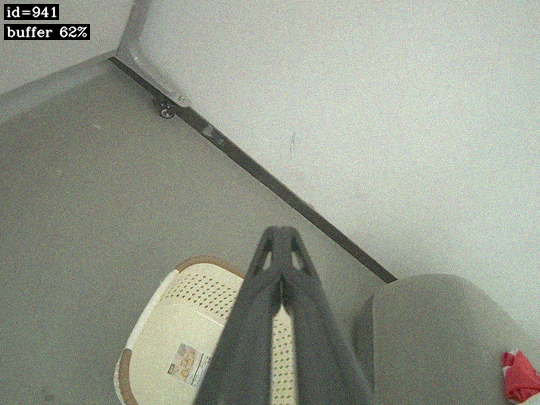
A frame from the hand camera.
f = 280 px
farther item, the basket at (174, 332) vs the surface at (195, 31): The surface at (195, 31)
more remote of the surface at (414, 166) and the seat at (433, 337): The surface at (414, 166)
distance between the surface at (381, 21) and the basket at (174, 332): 76.0 cm
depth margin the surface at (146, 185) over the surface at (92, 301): 17.7 cm
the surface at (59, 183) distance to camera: 54.6 cm
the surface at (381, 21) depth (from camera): 57.4 cm
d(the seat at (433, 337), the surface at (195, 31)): 90.4 cm
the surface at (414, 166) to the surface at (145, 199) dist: 70.4 cm
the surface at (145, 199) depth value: 63.6 cm
